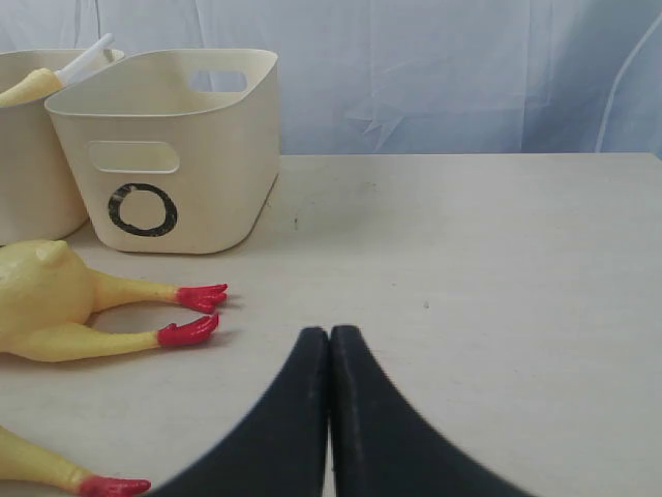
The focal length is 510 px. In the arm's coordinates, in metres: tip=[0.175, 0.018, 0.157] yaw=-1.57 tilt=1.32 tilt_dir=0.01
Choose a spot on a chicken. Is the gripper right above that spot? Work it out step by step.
Chicken: pixel (52, 292)
Going straight down, the gripper lands: below the image
Error right in the image ≈ -0.196 m
Error up in the image ≈ 0.193 m
Image right, in the arm's axes = (cos(yaw), sin(yaw)) = (cos(-1.57), sin(-1.57)) = (0.001, -1.000)
Image up, in the arm's axes = (-sin(yaw), cos(yaw)) = (1.000, 0.001)
Move = error right × image right + error up × image up = -0.196 × (0.001, -1.000) + 0.193 × (1.000, 0.001) = (0.193, 0.196) m
Target = tip + move = (0.175, 0.018) + (0.193, 0.196) = (0.368, 0.214) m
Length of the move = √(0.193² + 0.196²) = 0.275 m
Lined up (within 0.02 m)? 0.275 ≥ 0.02, so no
